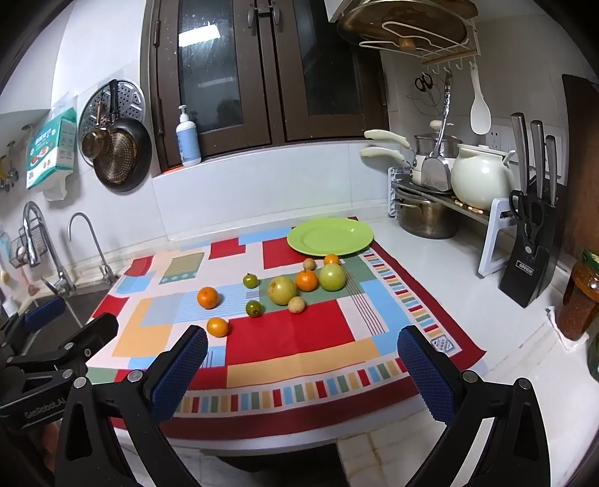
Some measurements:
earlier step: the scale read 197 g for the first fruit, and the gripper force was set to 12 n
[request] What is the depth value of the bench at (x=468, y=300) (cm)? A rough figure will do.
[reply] Measured from the camera, the bench at (x=468, y=300) is 34 centimetres away.
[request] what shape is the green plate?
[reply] it's round.
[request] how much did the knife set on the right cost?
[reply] can't tell the price of the knives from a photo.
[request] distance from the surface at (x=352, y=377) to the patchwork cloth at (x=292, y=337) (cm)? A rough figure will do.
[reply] The distance separating the surface at (x=352, y=377) and the patchwork cloth at (x=292, y=337) is roughly 11 centimetres.
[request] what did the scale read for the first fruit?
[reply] 197 g
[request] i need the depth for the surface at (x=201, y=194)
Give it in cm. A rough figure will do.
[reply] The surface at (x=201, y=194) lies at roughly 61 centimetres from the camera.
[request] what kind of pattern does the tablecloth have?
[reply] colorful patchwork blocks
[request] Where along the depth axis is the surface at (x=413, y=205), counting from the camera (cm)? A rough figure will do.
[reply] From where the picture was taken, the surface at (x=413, y=205) is about 55 centimetres away.
